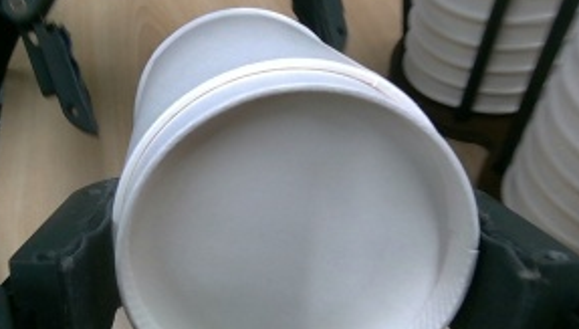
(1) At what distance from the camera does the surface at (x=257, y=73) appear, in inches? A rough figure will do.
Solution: 3
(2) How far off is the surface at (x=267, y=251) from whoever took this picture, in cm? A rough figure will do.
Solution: 8
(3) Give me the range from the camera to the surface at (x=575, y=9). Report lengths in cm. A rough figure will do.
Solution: 16
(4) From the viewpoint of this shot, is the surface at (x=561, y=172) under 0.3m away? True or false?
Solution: True.
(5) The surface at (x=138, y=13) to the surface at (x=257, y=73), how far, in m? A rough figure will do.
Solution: 0.35
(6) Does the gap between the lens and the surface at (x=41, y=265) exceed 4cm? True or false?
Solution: True.
